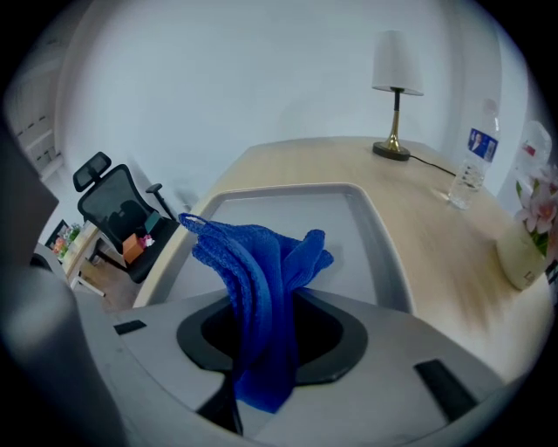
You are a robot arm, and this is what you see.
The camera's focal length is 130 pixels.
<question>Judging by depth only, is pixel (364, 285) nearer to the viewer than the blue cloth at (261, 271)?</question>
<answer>No.</answer>
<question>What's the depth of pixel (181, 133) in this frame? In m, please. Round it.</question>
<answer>0.60 m.</answer>
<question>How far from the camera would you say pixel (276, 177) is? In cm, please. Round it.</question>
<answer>31 cm.</answer>
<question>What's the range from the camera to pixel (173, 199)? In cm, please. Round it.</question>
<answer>101 cm.</answer>
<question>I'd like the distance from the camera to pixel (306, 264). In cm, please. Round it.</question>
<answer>10 cm.</answer>
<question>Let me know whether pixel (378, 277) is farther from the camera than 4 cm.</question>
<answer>Yes.</answer>
